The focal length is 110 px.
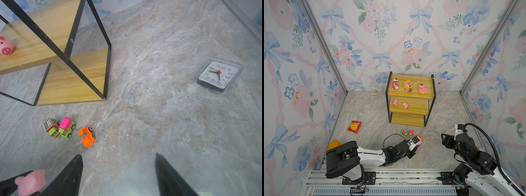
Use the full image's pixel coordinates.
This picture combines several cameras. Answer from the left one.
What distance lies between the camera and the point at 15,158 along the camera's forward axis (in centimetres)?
30.9

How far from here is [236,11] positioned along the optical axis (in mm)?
347

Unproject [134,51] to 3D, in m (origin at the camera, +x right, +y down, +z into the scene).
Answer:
(0.010, -0.148, 0.375)

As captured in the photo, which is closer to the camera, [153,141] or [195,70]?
[153,141]

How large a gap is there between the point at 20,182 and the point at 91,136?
5.59 inches

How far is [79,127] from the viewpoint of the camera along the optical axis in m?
0.306

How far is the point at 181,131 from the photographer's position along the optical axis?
0.251 meters

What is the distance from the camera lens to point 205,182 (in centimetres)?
21.2

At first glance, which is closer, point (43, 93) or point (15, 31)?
point (15, 31)

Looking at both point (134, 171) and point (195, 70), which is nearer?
point (134, 171)

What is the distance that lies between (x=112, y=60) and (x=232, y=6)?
377 mm

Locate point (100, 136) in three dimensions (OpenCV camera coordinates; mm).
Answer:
(-83, 95, 282)

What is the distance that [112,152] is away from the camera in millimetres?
261

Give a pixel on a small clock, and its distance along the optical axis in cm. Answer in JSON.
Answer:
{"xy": [220, 74], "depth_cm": 25.9}

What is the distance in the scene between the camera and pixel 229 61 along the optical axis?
0.260 metres

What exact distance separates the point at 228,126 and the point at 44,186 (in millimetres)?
434

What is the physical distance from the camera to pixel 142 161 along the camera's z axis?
0.795ft

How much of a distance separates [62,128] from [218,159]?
1.152 feet
